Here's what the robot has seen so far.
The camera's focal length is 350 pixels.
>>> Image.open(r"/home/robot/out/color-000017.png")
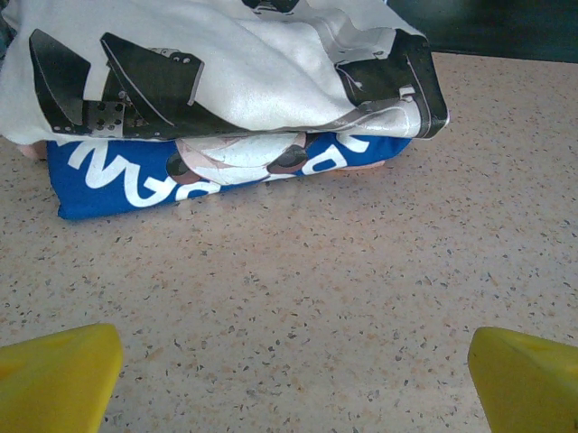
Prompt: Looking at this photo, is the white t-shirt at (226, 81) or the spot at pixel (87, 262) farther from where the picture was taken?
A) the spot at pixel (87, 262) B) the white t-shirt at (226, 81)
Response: A

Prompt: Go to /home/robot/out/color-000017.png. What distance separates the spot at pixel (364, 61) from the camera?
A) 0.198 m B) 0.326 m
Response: A

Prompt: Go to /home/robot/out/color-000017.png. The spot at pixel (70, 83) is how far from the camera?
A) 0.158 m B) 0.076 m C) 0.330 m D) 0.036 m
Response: A

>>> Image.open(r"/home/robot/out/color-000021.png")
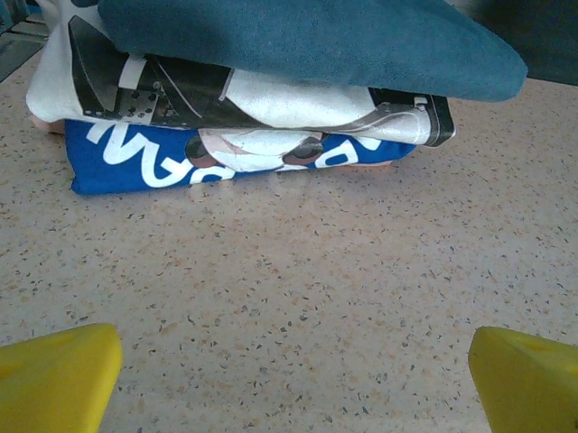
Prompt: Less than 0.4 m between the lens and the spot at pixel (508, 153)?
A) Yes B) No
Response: A

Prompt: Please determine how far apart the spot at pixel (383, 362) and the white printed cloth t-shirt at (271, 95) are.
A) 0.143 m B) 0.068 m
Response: A

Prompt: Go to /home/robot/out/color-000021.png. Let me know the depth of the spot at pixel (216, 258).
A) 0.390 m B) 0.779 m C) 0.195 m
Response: C

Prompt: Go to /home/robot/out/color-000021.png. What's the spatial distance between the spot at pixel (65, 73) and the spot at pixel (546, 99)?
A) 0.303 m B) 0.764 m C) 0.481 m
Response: C

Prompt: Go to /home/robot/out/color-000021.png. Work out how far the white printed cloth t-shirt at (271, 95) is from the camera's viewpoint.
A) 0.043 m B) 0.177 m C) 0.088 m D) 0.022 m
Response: B

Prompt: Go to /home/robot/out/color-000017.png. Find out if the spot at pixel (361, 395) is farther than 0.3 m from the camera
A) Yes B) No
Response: B

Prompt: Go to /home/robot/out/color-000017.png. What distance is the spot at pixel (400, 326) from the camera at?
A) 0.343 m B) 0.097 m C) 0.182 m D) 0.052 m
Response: C

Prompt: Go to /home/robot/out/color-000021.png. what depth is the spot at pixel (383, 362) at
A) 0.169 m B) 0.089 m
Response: A

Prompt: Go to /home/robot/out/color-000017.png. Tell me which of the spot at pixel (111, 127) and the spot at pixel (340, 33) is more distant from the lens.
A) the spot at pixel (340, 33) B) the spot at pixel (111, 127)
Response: A

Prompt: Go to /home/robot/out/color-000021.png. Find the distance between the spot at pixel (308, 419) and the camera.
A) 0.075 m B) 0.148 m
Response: B

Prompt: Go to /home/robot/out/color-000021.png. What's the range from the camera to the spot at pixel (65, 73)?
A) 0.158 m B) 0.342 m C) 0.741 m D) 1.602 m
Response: A

